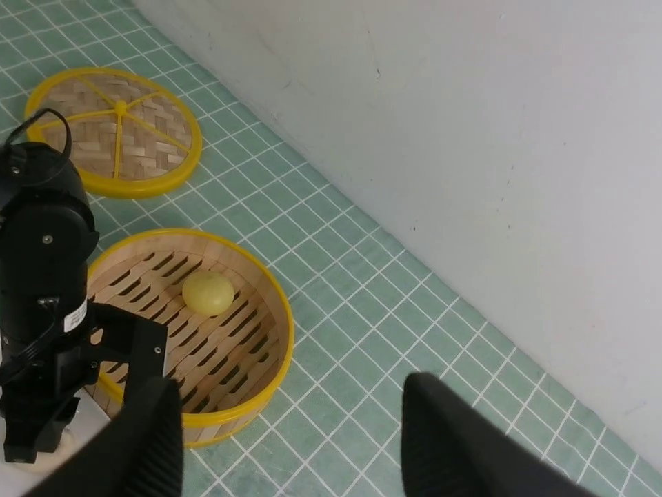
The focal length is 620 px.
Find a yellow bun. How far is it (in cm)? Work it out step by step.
Location: (208, 290)
Opposite edges: (182, 293), (234, 293)
Apparent size = 234 - 182 = 52 px
Physical size ≈ 5.5 cm
Depth = focal length * physical size / apparent size = 620 * 5.5 / 52 = 65.6 cm
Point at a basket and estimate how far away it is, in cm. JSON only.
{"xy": [229, 349], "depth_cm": 66.2}
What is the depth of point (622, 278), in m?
0.70
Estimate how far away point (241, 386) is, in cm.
64.0
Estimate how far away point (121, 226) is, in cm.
76.3
